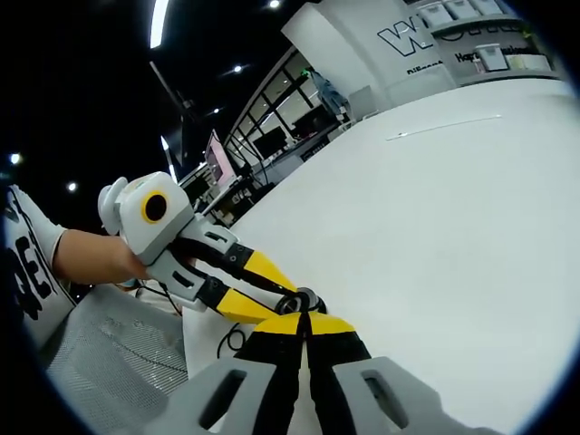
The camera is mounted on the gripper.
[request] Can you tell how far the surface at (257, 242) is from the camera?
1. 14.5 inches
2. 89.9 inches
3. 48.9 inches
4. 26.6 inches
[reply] 1
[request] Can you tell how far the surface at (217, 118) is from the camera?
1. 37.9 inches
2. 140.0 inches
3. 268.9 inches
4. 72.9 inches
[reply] 2
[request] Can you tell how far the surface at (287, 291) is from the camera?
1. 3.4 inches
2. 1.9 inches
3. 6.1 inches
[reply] 3
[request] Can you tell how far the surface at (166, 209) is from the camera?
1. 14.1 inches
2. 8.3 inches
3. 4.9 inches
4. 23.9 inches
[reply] 3
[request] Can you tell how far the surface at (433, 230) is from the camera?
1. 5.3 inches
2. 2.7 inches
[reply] 1
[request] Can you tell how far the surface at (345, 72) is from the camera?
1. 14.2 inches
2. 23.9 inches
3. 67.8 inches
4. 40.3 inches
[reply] 3
